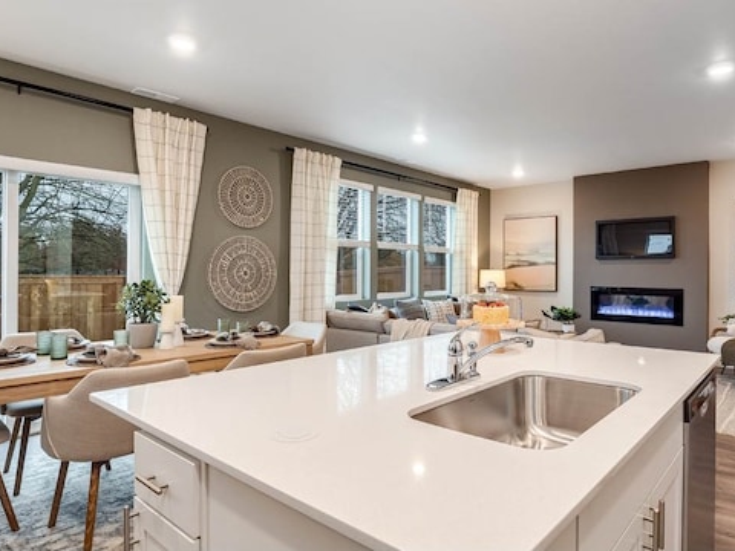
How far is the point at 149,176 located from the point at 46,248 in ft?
3.01

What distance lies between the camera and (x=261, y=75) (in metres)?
3.73

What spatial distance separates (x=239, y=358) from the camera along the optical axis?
2472 mm

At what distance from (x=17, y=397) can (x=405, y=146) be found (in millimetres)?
4401

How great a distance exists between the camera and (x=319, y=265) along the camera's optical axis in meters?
5.40

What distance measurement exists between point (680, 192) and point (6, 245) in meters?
7.37

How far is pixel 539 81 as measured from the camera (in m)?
3.68

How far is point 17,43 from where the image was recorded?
3.30 metres

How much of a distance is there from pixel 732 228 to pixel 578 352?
569cm

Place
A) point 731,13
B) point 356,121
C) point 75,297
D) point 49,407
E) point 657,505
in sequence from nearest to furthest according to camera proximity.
point 657,505
point 49,407
point 731,13
point 75,297
point 356,121

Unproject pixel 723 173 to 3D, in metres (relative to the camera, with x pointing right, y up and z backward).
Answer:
(4.66, 1.33, -6.18)

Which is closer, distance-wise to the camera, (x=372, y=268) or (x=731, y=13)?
(x=731, y=13)

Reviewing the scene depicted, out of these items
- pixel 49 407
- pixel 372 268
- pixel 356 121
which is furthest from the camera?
pixel 372 268

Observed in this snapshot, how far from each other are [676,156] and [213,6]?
574 centimetres

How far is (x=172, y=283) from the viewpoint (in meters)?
4.24

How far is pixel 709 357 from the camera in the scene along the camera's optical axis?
76.1 inches

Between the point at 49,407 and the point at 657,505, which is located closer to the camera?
the point at 657,505

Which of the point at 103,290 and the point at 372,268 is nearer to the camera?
the point at 103,290

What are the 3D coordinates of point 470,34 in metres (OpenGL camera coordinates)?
(0.63, 1.46, -2.96)

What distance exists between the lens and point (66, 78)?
382cm

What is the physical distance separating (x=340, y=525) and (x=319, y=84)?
12.1 ft

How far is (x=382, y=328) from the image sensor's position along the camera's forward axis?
4.80 m

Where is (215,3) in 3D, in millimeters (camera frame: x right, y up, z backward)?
(-817, 1468, -2725)
